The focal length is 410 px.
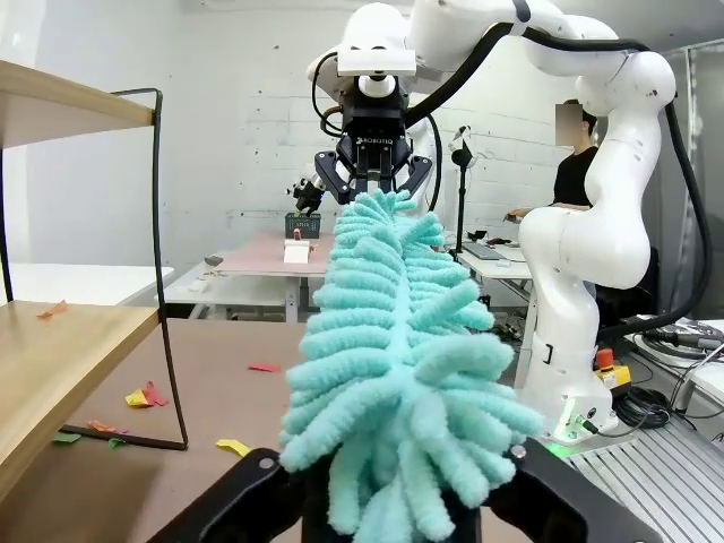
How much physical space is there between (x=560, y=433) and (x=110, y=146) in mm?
2507

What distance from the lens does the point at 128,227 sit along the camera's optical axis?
229.5cm

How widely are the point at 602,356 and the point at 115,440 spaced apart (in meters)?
0.864

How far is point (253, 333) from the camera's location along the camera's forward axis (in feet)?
2.358

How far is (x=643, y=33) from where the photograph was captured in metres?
2.351

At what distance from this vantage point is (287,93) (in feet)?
9.904

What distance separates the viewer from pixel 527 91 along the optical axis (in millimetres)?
3241

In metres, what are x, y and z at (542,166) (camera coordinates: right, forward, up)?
(1.656, 3.431, 1.023)

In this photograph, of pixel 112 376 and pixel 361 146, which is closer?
pixel 361 146

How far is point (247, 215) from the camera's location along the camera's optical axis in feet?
10.464

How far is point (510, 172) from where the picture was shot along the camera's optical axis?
3.400 metres

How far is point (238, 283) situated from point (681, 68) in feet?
10.861

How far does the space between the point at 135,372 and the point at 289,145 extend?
2864 mm

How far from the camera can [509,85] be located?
3.208 metres

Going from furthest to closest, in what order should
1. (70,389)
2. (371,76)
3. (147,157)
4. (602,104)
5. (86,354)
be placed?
(147,157) > (602,104) > (371,76) > (86,354) > (70,389)

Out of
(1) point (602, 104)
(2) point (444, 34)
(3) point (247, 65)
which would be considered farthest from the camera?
(3) point (247, 65)

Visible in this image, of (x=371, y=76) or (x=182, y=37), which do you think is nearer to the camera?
(x=371, y=76)

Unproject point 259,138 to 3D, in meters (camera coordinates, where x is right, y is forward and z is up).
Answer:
(-0.820, 3.068, 1.111)

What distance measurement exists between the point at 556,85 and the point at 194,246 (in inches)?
140.22

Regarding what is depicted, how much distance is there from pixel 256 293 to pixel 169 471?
4.866ft

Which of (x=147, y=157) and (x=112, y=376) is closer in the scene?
(x=112, y=376)

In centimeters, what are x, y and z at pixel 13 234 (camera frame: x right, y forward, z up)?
(-153.7, 131.7, 19.0)

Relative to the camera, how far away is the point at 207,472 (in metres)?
0.356
